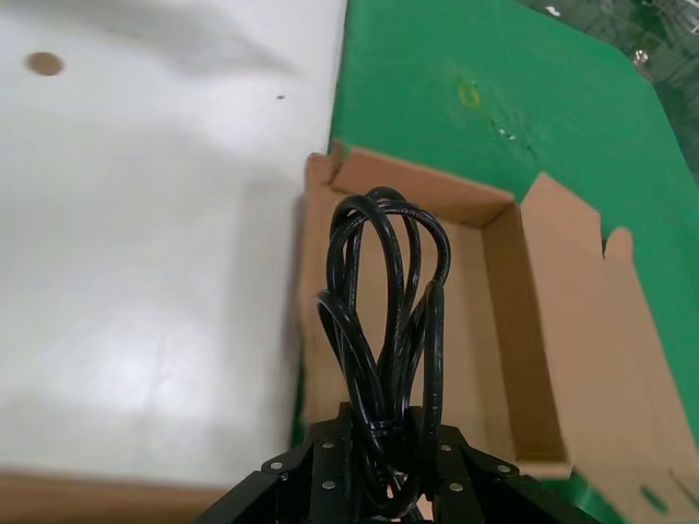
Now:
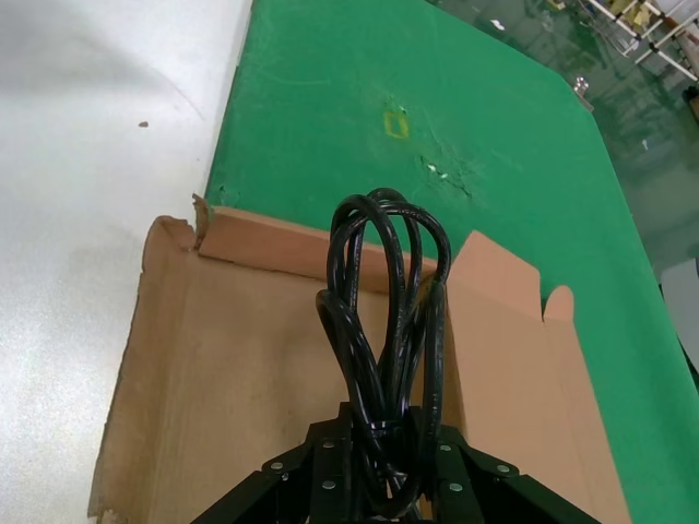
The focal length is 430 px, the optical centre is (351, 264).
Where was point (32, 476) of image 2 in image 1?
[241, 323]
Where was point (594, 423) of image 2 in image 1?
[652, 342]
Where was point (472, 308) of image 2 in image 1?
[542, 233]
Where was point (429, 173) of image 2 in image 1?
[499, 134]
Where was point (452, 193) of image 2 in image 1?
[520, 152]
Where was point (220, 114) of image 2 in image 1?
[332, 89]
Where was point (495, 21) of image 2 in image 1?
[550, 8]
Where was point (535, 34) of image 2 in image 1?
[593, 18]
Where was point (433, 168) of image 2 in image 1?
[502, 131]
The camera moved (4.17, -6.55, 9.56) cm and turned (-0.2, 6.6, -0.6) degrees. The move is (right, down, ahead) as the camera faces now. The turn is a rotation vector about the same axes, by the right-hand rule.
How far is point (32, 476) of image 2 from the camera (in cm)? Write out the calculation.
In image 1: (241, 323)
Lens distortion: small
With the camera's turn undone = (241, 323) rotated by (0.2, -6.6, 0.6) degrees = (186, 322)
Disparity in x = 186 - 32 = 154 px
Pixels from centre = 186 - 351 = -165 px
Depth = (focal length · move right - pixels from centre · move ahead) / disparity = (430 · 4.17 - (-165) · 9.56) / 154 = (1793.1 - (-1577.4)) / 154 = 3370.5 / 154 = 21.9 cm
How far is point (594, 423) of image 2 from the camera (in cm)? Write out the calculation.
In image 1: (652, 342)
Lens distortion: small
With the camera's turn undone = (652, 342) rotated by (0.2, -6.6, 0.6) degrees = (583, 338)
Disparity in y = 338 - 423 = -85 px
Pixels from centre = 338 - 264 = 74 px
Depth = (focal length · move down - pixels from centre · move ahead) / disparity = (430 · (-6.55) - 74 · 9.56) / (-85) = (-2816.5 - 707.44) / (-85) = -3523.94 / (-85) = 41.5 cm
